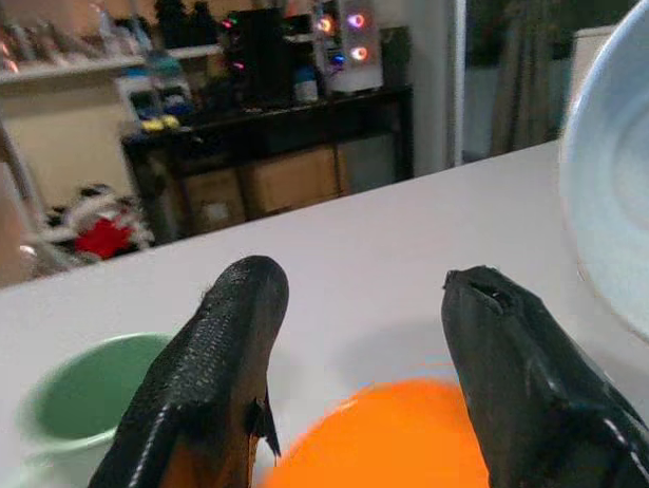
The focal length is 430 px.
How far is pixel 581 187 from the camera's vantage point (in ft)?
0.607

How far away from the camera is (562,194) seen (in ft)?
0.595

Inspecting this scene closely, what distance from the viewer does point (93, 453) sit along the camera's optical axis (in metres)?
0.208

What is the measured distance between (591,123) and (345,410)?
19.0 cm

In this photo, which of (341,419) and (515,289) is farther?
(341,419)

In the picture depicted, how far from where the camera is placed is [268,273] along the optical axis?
0.283ft

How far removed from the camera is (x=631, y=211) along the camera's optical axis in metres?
0.194

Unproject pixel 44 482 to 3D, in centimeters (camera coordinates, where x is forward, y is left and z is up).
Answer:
(25.4, 16.5, -14.1)

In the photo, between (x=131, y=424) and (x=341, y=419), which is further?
(x=341, y=419)

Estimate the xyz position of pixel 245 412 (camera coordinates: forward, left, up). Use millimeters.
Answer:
(67, 12, -26)

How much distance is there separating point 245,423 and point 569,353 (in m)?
0.050

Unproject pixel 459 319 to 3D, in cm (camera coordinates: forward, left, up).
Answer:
(8.9, -2.8, -1.6)

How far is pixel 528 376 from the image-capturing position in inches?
2.51

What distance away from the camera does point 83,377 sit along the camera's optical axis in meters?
0.248

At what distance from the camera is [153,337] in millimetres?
273

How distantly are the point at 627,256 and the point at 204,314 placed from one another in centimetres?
19.0

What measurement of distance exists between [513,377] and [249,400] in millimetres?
42

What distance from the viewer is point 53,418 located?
22.3 cm

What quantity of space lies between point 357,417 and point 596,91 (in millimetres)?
198
